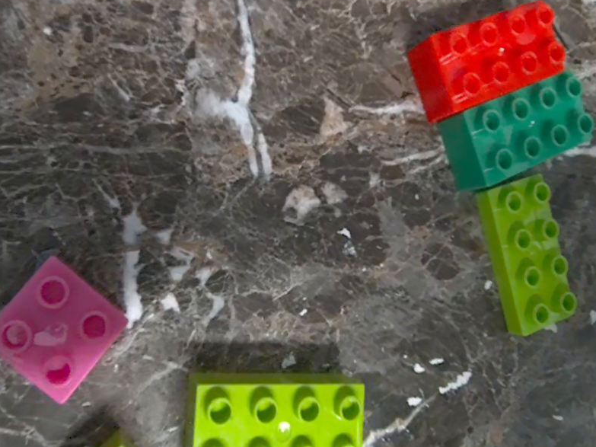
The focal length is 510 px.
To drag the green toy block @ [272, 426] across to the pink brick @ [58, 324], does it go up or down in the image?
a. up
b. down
a
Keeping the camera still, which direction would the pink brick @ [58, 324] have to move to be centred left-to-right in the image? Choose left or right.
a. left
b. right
b
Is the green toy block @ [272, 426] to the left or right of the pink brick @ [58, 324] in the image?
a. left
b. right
b
